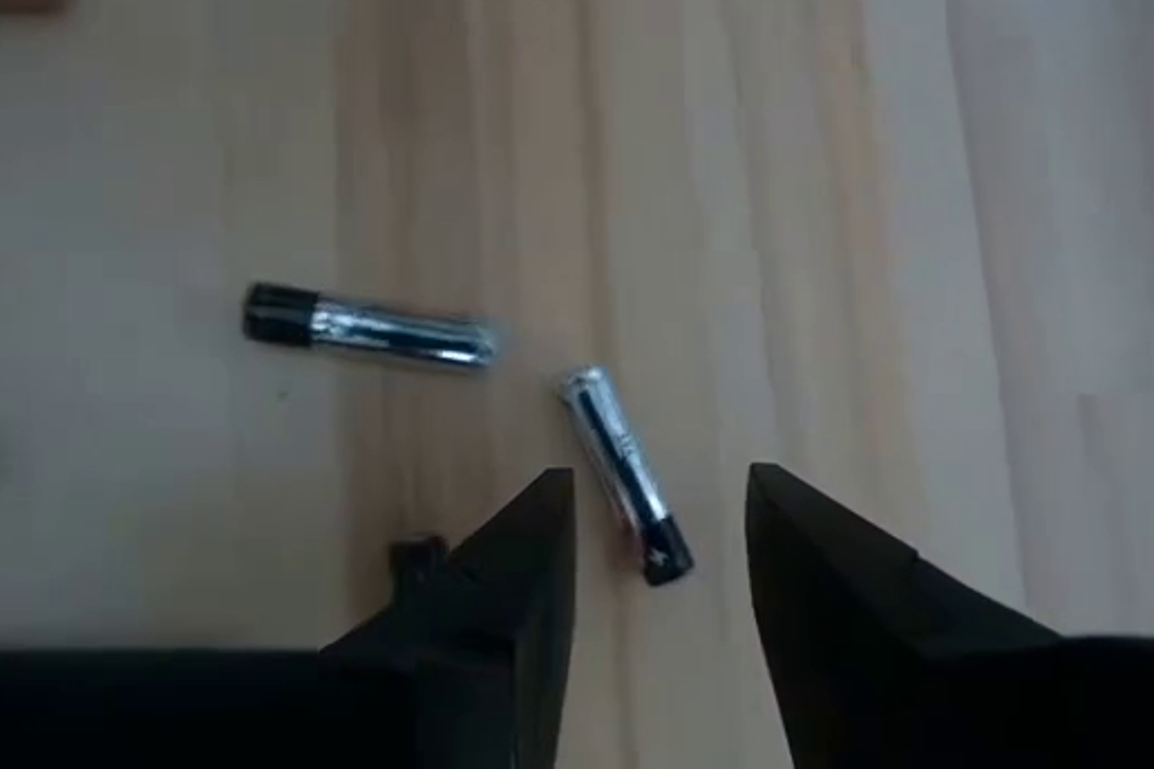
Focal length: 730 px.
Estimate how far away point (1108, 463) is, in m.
0.171
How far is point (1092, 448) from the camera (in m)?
0.170
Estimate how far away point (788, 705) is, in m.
0.085
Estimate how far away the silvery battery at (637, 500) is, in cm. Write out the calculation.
Actual span: about 4.2 cm
Edges: (578, 373), (675, 579)
Span in pixels = sqrt((675 - 578)^2 + (579 - 373)^2) = 228 px
Distance = focal length * actual span / span in pixels = 730 * 4.2 / 228 = 13.4 cm
